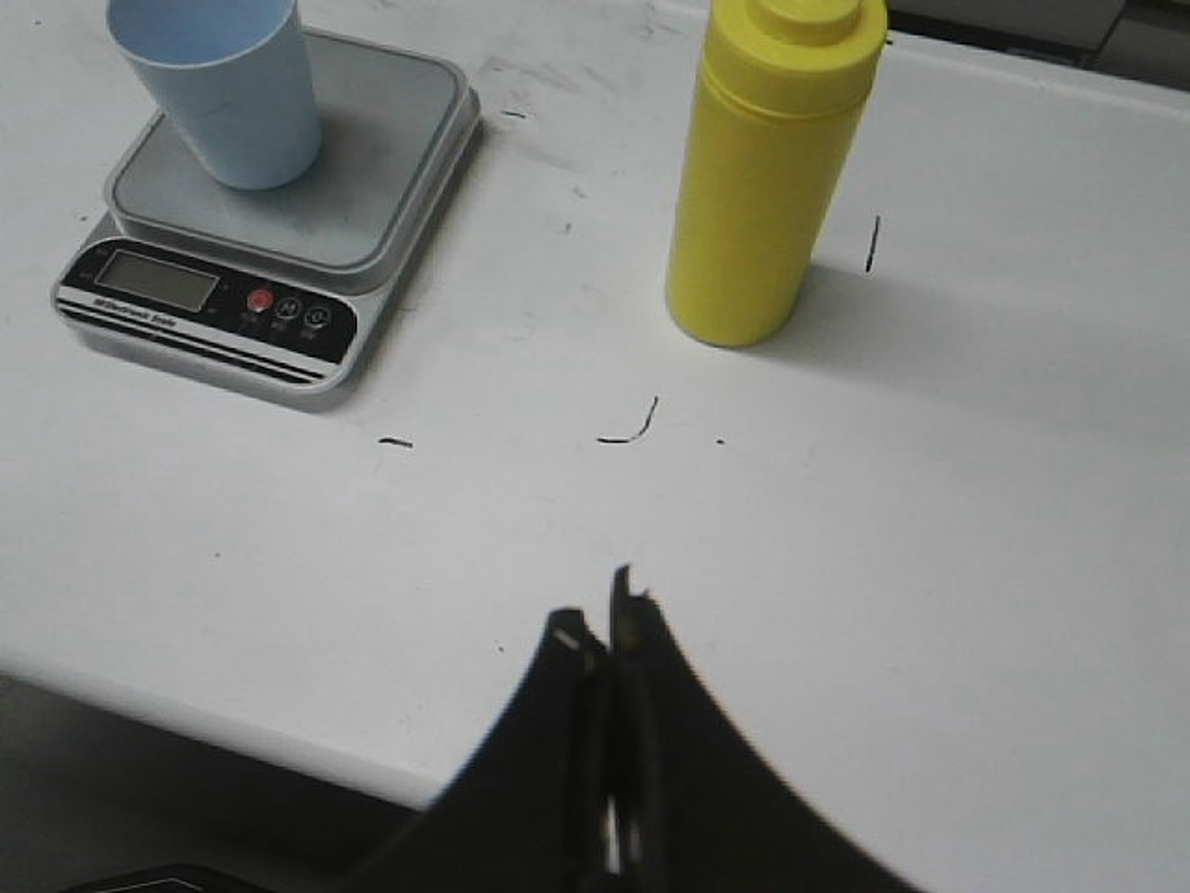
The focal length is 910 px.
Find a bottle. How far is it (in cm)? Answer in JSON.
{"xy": [787, 73], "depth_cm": 30.0}
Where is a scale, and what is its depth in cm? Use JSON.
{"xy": [253, 293], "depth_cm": 42.6}
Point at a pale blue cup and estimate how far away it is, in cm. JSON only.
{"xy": [220, 64], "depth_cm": 35.5}
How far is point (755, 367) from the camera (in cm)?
44.0
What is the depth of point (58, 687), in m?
0.365
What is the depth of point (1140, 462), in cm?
42.0
